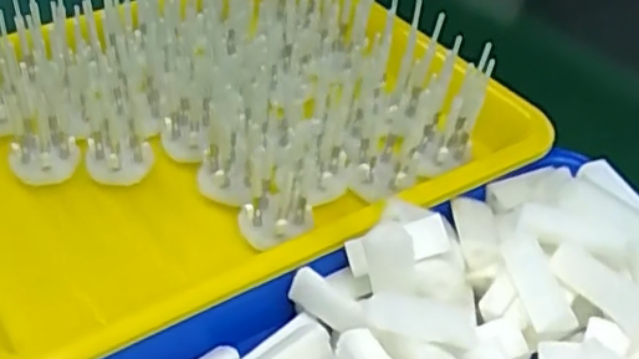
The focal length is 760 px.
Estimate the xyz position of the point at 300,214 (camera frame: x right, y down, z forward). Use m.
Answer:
(-0.010, 0.018, 0.383)

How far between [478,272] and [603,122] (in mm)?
1286

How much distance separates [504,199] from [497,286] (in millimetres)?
74

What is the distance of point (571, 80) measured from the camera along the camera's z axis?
1.636m

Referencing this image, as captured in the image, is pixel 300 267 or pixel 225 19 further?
pixel 225 19

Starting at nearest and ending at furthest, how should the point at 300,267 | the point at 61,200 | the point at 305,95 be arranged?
1. the point at 300,267
2. the point at 61,200
3. the point at 305,95

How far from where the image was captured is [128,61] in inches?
18.18

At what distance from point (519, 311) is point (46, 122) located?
0.262m

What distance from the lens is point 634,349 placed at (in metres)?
0.343

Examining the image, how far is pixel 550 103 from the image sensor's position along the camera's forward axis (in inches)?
66.01

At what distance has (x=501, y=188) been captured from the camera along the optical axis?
1.384 ft

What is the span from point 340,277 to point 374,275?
36mm

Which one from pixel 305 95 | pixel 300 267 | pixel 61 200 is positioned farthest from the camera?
pixel 305 95

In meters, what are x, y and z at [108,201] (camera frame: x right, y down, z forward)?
(-0.116, 0.012, 0.406)

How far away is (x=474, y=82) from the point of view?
0.417 meters

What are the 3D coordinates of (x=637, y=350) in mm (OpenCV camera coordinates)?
(133, 74, 343)

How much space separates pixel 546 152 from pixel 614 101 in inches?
46.73

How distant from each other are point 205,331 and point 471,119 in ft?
0.633

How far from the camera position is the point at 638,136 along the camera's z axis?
1.534 meters

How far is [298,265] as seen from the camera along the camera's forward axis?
1.154ft

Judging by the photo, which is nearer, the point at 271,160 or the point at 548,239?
the point at 548,239

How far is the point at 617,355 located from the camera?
0.334 meters

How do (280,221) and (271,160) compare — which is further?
(271,160)
